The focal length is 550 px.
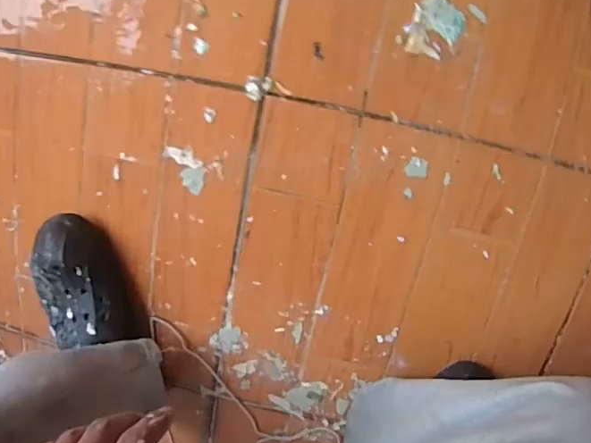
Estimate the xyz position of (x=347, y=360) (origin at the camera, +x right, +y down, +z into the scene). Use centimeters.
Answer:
(6.3, 16.9, 65.5)

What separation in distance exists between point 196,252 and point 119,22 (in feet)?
0.891

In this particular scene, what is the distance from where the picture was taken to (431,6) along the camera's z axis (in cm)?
49.5

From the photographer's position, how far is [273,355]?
2.185ft

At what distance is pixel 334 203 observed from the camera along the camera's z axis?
58.3 centimetres

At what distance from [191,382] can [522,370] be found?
428 mm

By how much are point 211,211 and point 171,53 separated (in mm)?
178

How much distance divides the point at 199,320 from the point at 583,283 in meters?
0.465

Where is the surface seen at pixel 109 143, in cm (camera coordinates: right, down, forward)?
(-20.8, -8.7, 58.9)

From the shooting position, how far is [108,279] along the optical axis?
60.9cm

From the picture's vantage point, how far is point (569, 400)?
280 millimetres

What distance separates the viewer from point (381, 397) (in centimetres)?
60.0

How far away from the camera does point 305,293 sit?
2.064 ft

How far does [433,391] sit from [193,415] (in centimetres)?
37.6

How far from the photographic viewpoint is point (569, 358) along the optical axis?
624mm

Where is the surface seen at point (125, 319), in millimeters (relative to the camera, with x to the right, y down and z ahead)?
(-202, 117, 626)

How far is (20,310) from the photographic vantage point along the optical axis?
0.702 meters
